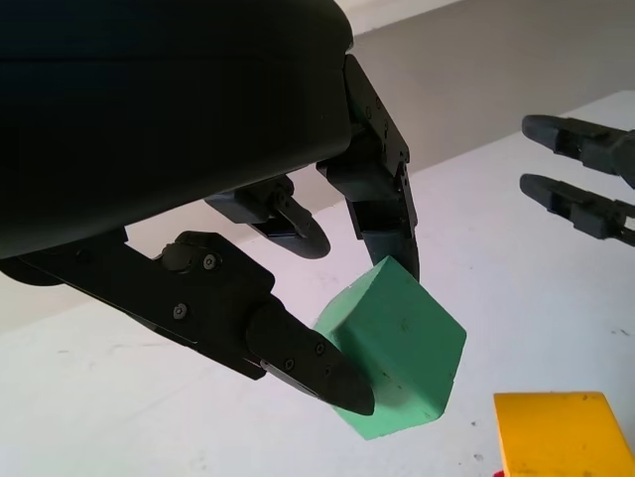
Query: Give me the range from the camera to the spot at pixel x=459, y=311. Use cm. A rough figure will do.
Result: Along the camera's viewing axis, the spot at pixel x=459, y=311 is 35cm out.
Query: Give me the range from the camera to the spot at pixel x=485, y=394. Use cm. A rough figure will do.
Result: Along the camera's viewing axis, the spot at pixel x=485, y=394 is 29cm out.
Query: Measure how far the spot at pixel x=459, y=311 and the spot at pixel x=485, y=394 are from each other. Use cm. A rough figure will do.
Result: Measured in 3D, the distance from the spot at pixel x=459, y=311 to the spot at pixel x=485, y=394 is 8cm.
